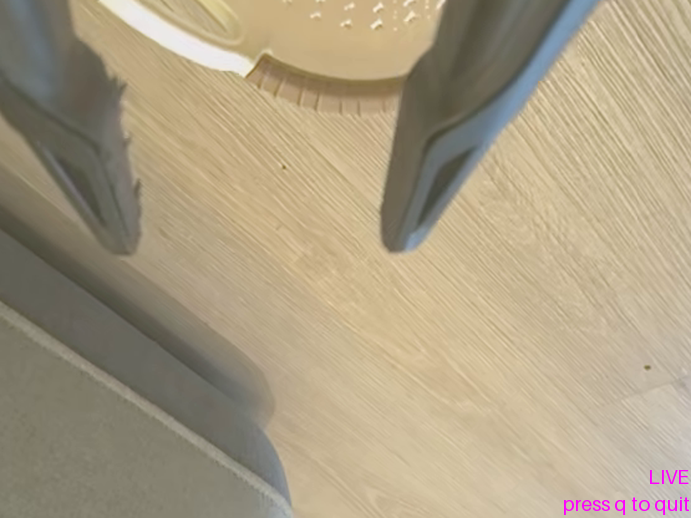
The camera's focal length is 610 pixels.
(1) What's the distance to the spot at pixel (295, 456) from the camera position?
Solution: Approximately 669 millimetres.
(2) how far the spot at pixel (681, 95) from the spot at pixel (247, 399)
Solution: Approximately 435 millimetres.
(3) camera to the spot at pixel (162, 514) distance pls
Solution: Approximately 399 millimetres.
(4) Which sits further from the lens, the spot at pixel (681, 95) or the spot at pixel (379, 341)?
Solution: The spot at pixel (379, 341).
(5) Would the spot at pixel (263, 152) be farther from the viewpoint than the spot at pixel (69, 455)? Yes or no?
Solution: Yes.
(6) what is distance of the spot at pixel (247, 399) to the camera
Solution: Approximately 611 millimetres.
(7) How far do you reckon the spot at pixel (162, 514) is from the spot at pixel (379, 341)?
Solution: Approximately 235 millimetres.
